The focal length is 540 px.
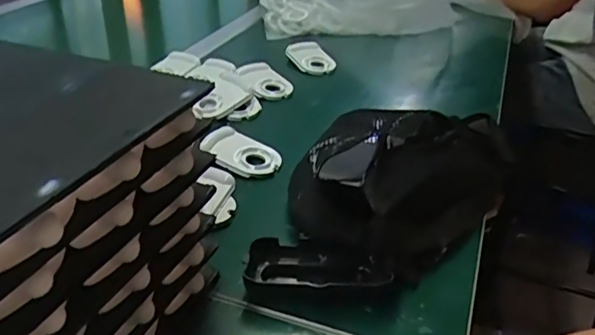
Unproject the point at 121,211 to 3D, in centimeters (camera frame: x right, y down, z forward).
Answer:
(-9.8, 2.4, 30.3)

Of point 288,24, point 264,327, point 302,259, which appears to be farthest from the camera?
point 288,24

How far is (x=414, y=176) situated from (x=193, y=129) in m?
0.234

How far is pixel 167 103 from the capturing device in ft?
1.057

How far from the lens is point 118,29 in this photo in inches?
59.87

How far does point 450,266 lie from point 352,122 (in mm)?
206

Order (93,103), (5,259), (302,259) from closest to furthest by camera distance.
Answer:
(5,259), (93,103), (302,259)

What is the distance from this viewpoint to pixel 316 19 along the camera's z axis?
3.494ft

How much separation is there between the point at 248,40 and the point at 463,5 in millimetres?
680

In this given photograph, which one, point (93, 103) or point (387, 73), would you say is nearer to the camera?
point (93, 103)

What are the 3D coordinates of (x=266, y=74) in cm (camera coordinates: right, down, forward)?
(-4.4, -13.4, 78.1)

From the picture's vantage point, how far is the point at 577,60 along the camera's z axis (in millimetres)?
1631

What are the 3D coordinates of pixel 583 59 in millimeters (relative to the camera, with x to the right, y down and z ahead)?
(849, -321, 1609)

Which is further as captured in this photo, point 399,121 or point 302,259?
point 399,121

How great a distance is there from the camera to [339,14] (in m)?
1.108

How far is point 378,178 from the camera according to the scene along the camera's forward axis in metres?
0.474

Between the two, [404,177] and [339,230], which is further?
[404,177]

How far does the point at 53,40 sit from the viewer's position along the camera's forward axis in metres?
1.514

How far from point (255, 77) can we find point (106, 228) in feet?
1.647

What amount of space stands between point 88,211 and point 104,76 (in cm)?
10.7

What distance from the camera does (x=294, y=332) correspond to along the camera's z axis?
1.260ft

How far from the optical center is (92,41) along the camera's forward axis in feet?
4.998

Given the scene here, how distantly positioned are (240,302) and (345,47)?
2.592ft
